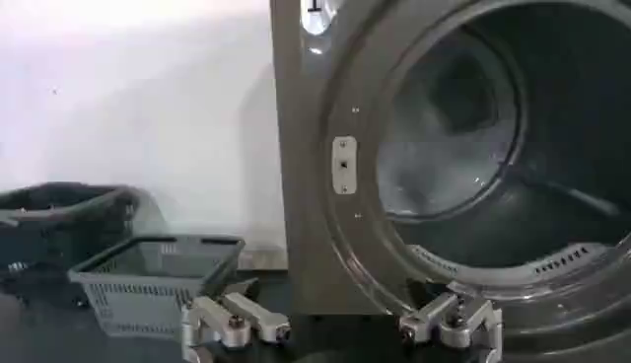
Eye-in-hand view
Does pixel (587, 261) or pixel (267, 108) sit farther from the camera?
pixel (267, 108)
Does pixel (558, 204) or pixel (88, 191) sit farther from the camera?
pixel (88, 191)
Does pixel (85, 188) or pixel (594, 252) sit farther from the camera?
pixel (85, 188)
